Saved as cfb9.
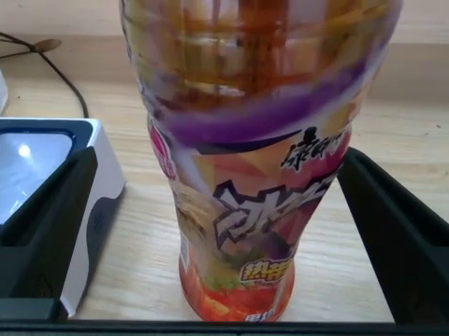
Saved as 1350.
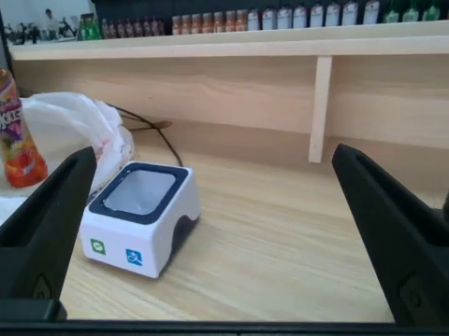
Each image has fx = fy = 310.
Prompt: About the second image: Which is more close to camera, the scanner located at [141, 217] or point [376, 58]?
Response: scanner located at [141, 217]

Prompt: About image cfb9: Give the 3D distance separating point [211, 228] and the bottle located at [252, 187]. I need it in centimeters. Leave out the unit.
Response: 2.9

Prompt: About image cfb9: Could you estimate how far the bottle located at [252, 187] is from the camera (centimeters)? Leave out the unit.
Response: 7.6

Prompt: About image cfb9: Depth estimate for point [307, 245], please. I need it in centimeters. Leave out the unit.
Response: 21.9

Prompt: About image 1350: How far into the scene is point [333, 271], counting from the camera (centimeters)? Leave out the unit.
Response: 31.1

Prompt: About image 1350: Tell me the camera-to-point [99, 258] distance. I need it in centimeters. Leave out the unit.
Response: 32.1

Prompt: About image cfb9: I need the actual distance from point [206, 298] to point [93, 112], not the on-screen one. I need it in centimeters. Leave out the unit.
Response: 26.4

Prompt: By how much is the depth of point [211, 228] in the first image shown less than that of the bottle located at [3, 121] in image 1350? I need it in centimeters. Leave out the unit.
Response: 33.4

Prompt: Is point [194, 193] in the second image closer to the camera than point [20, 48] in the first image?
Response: yes

